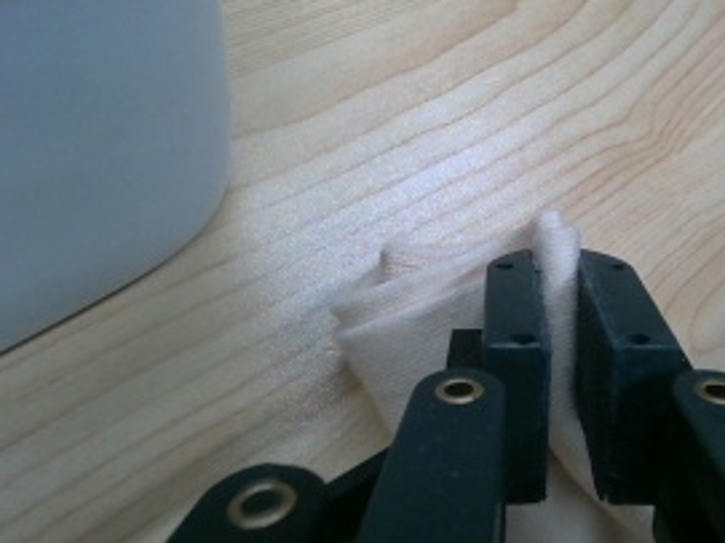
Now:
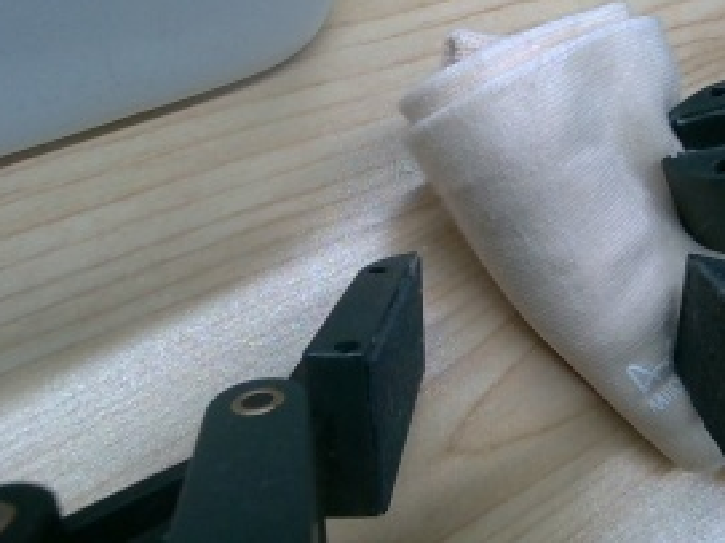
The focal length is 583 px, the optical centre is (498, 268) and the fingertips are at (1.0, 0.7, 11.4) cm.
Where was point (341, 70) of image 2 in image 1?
[249, 241]
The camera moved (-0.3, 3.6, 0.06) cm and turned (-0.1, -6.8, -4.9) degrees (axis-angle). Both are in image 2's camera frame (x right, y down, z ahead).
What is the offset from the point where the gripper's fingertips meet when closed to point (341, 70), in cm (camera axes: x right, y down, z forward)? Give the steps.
Match in image 1: (249, 241)
Lens distortion: small
With the camera's turn undone = (249, 241) rotated by (0.1, 6.8, 4.9) degrees = (330, 224)
Disparity in y = 224 - 70 = 154 px
Pixels from centre = 224 - 268 = -44 px
Depth = (focal length * move down - pixels from centre * move ahead) / disparity = (583 * 3.6 - (-44) * 0.06) / 154 = (2098.8 - (-2.64)) / 154 = 2101.44 / 154 = 13.6 cm
Right of the camera = (x - centre x) * depth / focal length = (341 - 498) * 13.6 / 583 = -3.7 cm
Down from the camera = (y - centre y) * depth / focal length = (70 - 268) * 13.6 / 583 = -4.6 cm
From the fingertips = (right, down, depth) - fingertips = (-3.7, -4.6, 13.6) - (1.0, 0.7, 11.4) = (-4.7, -5.3, 2.2) cm
Between the fingers? no
